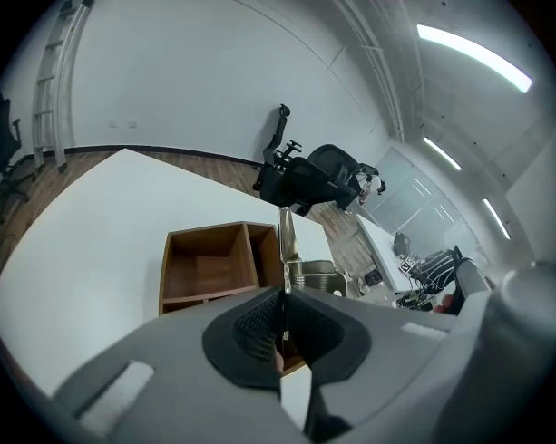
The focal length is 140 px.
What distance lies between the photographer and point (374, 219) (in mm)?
10480

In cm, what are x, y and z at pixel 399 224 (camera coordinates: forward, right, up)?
(875.3, 980.0, -14.9)

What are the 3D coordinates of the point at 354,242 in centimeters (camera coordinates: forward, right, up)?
(472.1, 288.8, -77.5)

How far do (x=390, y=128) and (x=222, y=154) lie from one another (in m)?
12.135

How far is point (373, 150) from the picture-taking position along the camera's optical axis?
8.787 metres

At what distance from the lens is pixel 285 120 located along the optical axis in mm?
4423

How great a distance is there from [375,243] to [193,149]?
5914mm

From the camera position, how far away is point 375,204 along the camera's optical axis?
34.211 feet

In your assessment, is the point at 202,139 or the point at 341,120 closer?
the point at 202,139

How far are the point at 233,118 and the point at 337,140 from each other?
584.1 cm

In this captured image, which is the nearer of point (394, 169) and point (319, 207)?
point (319, 207)

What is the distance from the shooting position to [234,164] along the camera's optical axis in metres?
5.049

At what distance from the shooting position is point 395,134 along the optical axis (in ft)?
26.616

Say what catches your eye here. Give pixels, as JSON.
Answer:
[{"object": "container", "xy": [165, 274]}]

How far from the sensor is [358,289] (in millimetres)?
3093

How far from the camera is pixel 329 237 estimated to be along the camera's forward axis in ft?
14.576

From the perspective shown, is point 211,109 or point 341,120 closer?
point 211,109

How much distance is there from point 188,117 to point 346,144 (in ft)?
27.163
